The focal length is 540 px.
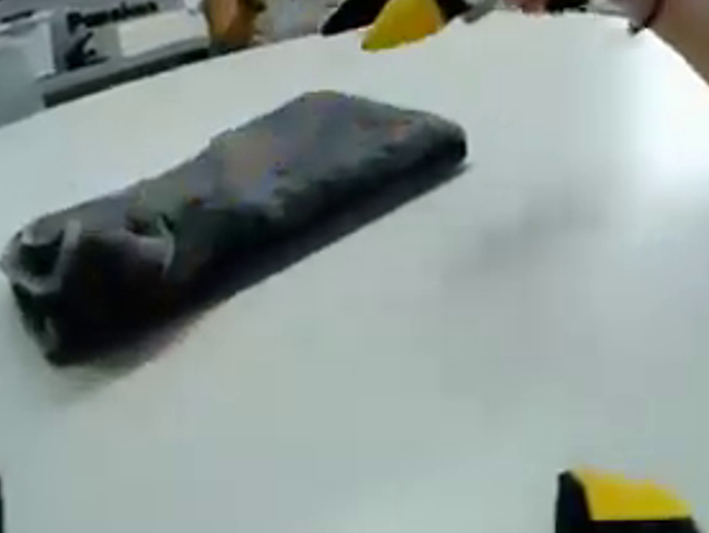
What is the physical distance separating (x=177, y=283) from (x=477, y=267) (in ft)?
0.563

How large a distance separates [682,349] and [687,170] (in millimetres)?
263

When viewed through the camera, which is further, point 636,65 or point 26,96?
point 26,96

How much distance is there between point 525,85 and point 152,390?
66.2 centimetres

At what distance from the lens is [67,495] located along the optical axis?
183mm

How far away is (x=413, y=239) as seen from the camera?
0.349m

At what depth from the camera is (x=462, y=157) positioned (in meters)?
0.454

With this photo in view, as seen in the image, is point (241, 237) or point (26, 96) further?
point (26, 96)

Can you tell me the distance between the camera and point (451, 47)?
1036 millimetres

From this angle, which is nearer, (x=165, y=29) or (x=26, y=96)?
(x=26, y=96)

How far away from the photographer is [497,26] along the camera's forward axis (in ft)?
4.376

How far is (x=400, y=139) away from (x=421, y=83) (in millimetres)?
386

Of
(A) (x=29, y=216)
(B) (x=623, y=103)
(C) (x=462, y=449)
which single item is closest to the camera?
(C) (x=462, y=449)

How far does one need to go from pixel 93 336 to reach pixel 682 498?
0.944 ft

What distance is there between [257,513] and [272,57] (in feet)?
3.559

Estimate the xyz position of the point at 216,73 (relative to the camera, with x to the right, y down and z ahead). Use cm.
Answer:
(-27.3, -38.6, 100.6)

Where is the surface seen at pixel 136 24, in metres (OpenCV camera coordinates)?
(-1.006, -1.130, 2.197)

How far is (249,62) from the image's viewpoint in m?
1.085

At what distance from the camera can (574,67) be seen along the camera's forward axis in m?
0.823

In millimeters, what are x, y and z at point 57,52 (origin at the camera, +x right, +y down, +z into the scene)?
(-1652, -1190, 2522)

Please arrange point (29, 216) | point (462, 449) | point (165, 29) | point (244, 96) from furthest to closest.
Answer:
point (165, 29), point (244, 96), point (29, 216), point (462, 449)

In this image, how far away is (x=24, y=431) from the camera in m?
0.212

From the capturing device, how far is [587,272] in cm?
29.9
